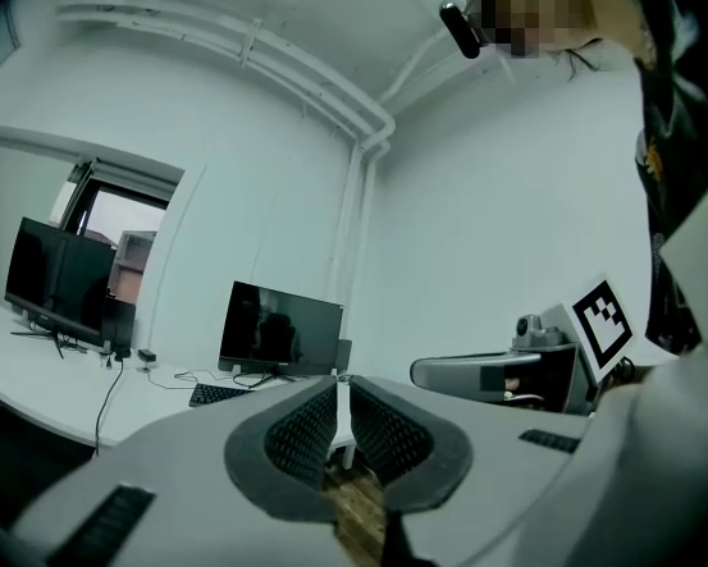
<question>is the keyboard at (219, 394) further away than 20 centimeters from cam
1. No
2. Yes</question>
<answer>2. Yes</answer>
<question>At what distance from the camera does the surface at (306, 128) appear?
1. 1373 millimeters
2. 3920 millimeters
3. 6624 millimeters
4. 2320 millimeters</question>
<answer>1. 1373 millimeters</answer>
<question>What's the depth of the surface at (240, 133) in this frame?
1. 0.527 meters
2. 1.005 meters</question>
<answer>2. 1.005 meters</answer>
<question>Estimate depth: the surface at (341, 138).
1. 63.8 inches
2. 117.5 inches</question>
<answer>1. 63.8 inches</answer>
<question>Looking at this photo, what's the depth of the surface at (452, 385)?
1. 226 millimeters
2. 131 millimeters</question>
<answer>2. 131 millimeters</answer>
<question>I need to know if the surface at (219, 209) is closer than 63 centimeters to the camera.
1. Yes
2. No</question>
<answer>2. No</answer>
